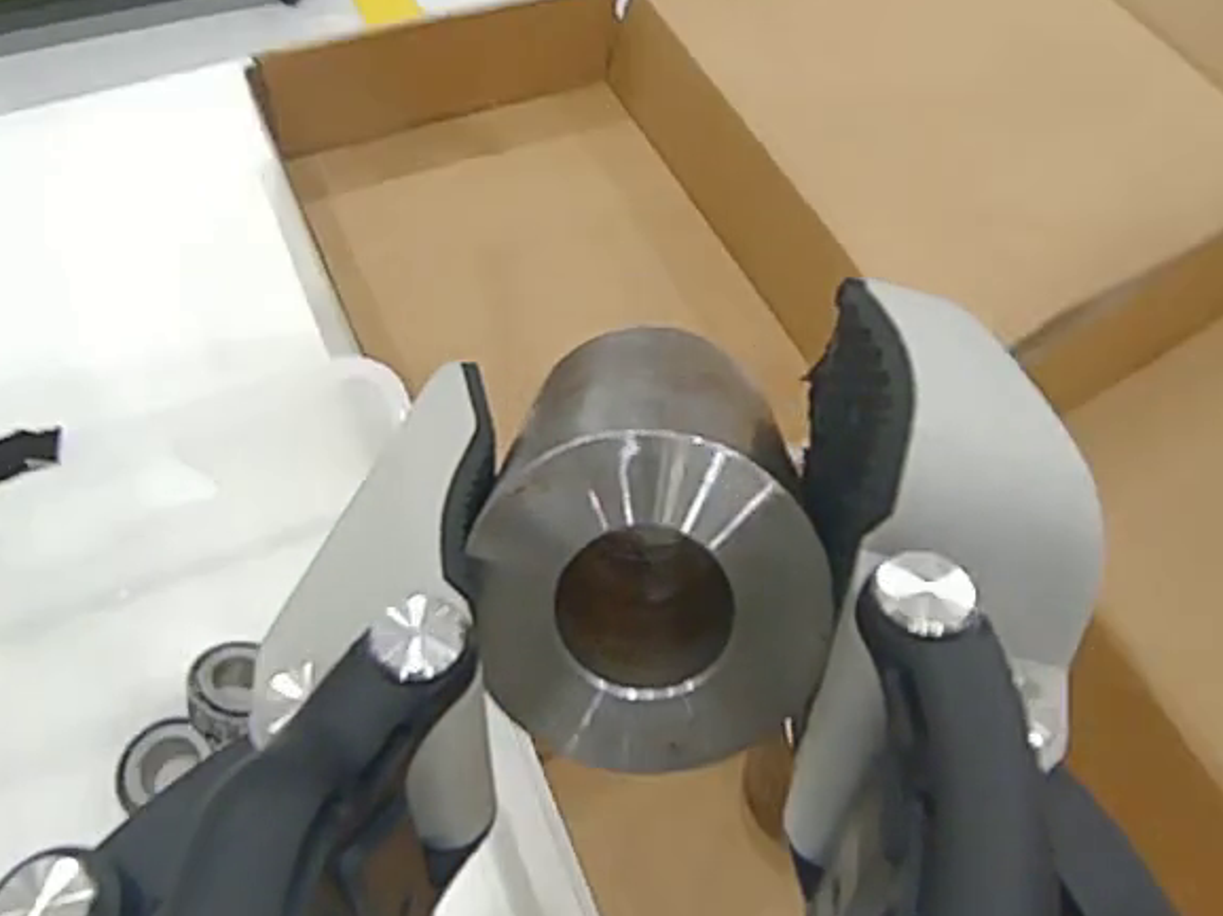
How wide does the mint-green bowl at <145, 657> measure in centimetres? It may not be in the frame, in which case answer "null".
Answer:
null
